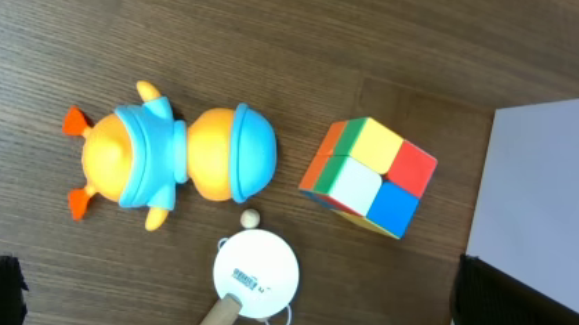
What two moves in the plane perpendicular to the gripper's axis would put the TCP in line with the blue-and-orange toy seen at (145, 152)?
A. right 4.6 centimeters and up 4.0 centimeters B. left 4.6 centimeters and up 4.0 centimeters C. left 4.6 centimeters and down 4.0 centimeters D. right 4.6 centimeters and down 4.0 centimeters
C.
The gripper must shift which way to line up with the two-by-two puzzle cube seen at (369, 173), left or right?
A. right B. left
A.
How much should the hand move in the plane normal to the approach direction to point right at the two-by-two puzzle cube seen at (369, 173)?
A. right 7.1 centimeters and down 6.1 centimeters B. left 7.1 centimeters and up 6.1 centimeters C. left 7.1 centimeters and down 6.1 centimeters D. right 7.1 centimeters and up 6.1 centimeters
A.
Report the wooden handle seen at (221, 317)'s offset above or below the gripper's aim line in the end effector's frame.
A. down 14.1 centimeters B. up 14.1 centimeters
A.
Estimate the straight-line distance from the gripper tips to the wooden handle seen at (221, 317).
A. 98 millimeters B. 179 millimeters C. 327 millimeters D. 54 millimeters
B.
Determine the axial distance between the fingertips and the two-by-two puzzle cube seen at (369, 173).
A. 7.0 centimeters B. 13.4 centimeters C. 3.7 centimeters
B.
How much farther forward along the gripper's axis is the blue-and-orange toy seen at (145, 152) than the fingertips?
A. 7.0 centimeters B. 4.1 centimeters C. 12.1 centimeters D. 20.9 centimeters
C.
